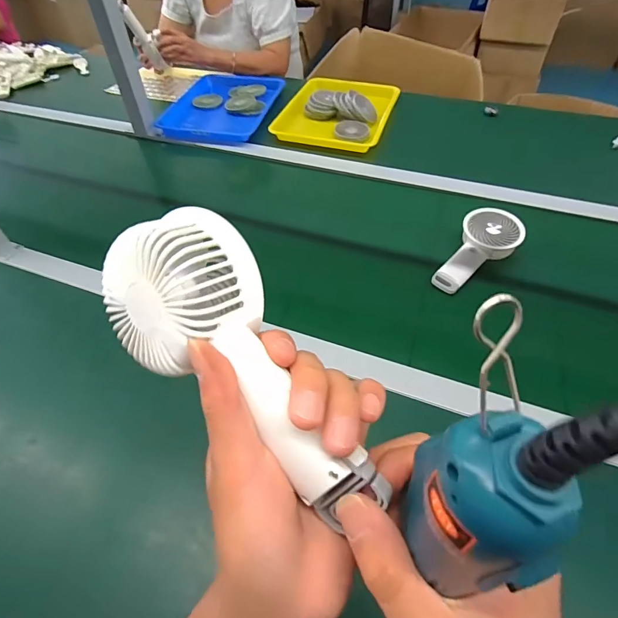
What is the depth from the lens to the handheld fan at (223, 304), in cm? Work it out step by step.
Opposite edges: (153, 219), (339, 532)
Real span across the view ≈ 17.9 cm
Span in the image = √((339 − 153)² + (532 − 219)²) = 364 px
Focal length ≈ 400 px
Depth = focal length × real span ÷ span in the image = 400 × 17.9 ÷ 364 = 19.7 cm
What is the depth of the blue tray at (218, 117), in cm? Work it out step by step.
Opposite edges: (155, 125), (285, 81)
Real span across the view ≈ 37.3 cm
Span in the image = √((285 − 155)² + (125 − 81)²) = 137 px
Depth = focal length × real span ÷ span in the image = 400 × 37.3 ÷ 137 = 108.9 cm
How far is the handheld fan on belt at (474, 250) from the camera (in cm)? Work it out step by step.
Opposite edges: (430, 281), (520, 220)
Real span across the view ≈ 17.5 cm
Span in the image = √((520 − 430)² + (281 − 220)²) = 109 px
Depth = focal length × real span ÷ span in the image = 400 × 17.5 ÷ 109 = 64.2 cm
